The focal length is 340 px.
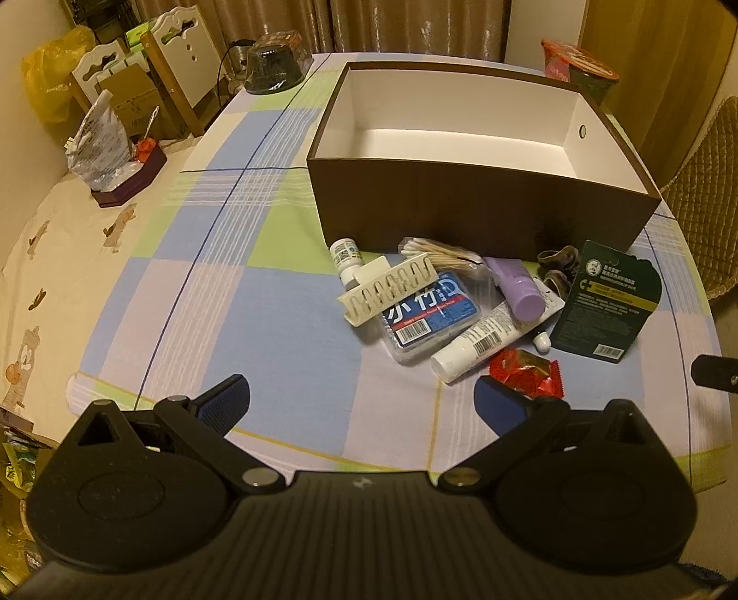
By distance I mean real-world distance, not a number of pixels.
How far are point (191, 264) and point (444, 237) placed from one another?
0.952ft

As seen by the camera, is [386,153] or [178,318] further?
[386,153]

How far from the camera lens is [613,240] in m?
0.287

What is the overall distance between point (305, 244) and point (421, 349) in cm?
17.7

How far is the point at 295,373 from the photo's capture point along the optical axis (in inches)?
11.73

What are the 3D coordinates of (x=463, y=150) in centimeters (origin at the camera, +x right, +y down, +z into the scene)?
(14.3, -20.5, 44.3)

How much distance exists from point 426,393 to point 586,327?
0.158m

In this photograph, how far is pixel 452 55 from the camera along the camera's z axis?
1.312 metres

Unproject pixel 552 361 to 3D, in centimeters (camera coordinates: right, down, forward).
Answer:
(16.6, 5.7, 26.5)

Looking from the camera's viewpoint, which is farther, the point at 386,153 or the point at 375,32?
the point at 375,32

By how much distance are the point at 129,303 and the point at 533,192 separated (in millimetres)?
452

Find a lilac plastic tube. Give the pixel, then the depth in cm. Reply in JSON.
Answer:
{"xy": [519, 288], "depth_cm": 26.1}

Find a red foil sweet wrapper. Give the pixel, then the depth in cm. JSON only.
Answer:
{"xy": [527, 371], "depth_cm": 24.7}

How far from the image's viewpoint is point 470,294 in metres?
0.297

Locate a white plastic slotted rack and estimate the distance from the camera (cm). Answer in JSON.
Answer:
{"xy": [389, 291], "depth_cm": 28.6}

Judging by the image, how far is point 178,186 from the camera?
1.510 feet

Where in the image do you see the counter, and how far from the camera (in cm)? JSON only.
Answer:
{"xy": [277, 332], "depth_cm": 32.0}

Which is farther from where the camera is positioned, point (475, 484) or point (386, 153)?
point (386, 153)

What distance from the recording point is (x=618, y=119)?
663 millimetres

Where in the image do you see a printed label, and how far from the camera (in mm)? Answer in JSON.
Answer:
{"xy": [346, 255], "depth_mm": 329}

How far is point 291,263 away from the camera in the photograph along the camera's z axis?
1.187ft

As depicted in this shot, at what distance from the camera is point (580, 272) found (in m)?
0.243

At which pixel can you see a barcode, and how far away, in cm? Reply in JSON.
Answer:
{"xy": [479, 344], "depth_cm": 27.0}
